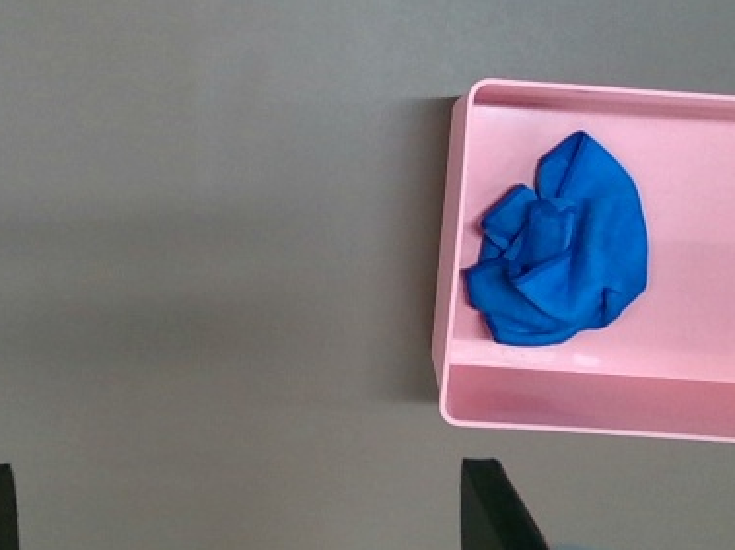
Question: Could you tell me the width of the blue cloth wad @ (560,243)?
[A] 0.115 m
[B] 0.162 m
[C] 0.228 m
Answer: B

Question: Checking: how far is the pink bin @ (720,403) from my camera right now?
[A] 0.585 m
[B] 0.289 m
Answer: A

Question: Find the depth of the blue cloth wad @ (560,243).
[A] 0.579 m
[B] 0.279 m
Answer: A

